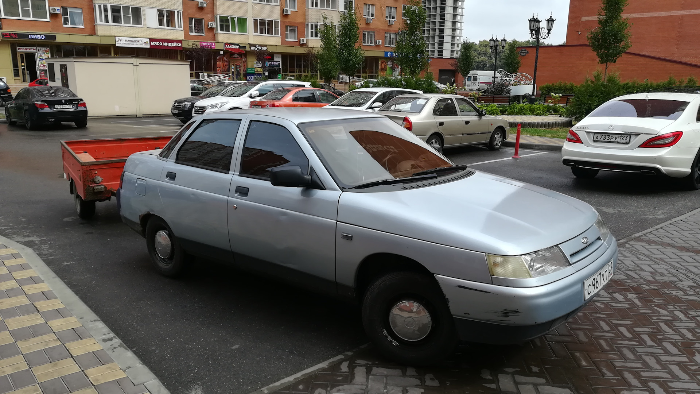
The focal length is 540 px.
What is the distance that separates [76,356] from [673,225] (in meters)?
7.13

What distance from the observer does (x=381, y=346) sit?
3656 millimetres

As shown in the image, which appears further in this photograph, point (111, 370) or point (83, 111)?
point (83, 111)

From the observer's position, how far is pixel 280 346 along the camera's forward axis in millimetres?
3969

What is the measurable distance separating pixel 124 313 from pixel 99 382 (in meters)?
1.21

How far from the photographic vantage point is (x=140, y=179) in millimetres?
5441

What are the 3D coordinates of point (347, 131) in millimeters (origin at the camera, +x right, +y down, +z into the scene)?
(-20, -544, 4512)

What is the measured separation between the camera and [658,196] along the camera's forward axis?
8.97m

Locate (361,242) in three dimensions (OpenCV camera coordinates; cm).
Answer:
(8, 31, 365)

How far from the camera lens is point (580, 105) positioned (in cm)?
1892

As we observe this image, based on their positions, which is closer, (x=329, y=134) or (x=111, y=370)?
(x=111, y=370)

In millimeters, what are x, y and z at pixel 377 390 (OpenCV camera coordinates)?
(172, 1209, 3371)

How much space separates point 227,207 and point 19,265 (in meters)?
2.61

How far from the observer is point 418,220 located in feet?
11.3

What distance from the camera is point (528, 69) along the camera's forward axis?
162ft

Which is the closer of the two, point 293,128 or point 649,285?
point 293,128

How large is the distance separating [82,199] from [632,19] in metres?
49.1

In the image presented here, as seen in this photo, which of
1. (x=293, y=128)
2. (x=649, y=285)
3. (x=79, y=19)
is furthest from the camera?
(x=79, y=19)

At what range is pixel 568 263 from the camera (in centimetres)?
338

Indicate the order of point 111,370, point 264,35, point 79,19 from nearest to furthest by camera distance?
point 111,370 → point 79,19 → point 264,35

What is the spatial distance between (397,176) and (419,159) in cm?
48

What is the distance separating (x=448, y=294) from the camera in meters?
3.29

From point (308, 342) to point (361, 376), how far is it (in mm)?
643
